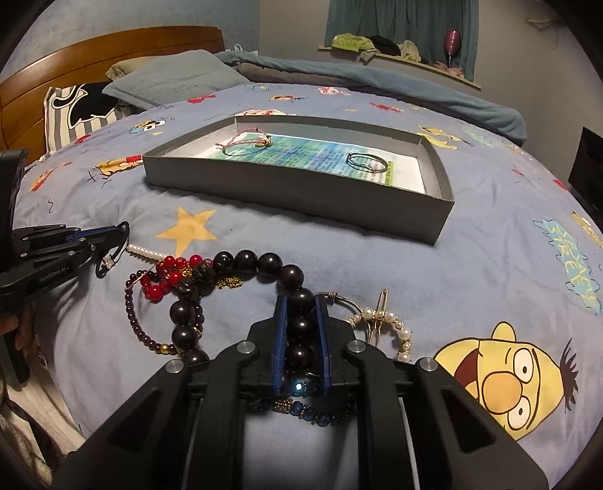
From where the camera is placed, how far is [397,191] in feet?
0.429

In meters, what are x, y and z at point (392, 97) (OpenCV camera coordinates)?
(0.468, -0.746, 0.918)

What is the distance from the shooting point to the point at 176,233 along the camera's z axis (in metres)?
0.163

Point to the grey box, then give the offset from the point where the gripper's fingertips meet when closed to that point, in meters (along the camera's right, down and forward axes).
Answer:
(294, 189), offset (-0.004, -0.077, 0.029)

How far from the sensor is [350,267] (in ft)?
0.433

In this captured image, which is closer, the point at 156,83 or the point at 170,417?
the point at 170,417

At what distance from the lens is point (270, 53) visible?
181.9 cm

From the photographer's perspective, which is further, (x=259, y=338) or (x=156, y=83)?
(x=156, y=83)

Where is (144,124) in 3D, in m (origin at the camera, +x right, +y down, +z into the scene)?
(-0.420, -0.332, 0.465)

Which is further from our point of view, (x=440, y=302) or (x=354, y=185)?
(x=354, y=185)

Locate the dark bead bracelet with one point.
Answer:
[264, 264]

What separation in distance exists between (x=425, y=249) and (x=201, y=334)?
14.7 centimetres

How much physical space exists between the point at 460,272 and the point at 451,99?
1178mm

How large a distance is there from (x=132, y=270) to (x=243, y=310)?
0.321ft

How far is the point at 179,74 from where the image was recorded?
0.714 metres

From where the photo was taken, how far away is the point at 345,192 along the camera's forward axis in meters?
0.145

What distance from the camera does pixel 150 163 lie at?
7.73 inches

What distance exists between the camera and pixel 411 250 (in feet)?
0.454

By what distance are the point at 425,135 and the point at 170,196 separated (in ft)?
1.586
